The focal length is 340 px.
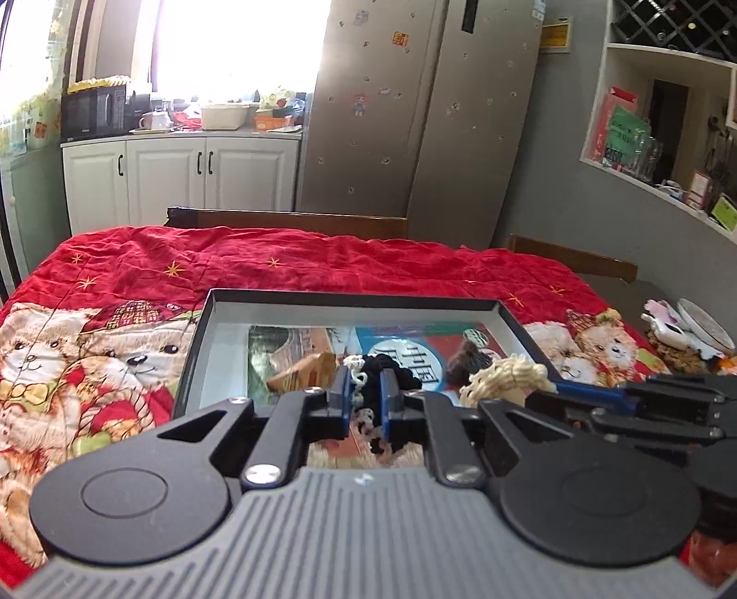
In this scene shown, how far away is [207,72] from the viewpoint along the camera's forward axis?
1.549 meters

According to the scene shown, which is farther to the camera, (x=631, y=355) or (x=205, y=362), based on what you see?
(x=631, y=355)

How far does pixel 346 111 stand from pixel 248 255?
94.2 cm

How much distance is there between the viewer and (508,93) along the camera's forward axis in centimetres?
118.6

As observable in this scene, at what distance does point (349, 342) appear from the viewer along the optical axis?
1.071ft

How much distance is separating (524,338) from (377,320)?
15.9 centimetres

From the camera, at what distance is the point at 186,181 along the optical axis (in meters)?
1.463

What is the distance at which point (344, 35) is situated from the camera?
974mm

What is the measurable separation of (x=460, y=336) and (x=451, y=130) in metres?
1.152

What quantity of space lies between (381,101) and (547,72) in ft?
2.647

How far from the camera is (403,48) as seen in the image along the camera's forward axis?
1034 mm

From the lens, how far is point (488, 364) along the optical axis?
0.288 metres

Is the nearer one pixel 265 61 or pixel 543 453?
pixel 543 453

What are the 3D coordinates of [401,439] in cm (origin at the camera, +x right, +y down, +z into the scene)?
(1.1, 4.4, 9.6)

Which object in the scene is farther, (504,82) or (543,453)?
(504,82)

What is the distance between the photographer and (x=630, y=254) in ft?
2.893

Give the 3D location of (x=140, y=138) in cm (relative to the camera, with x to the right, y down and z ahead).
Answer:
(-109.6, -75.3, 128.2)

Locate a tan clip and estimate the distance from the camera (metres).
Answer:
(306, 371), 0.241 metres
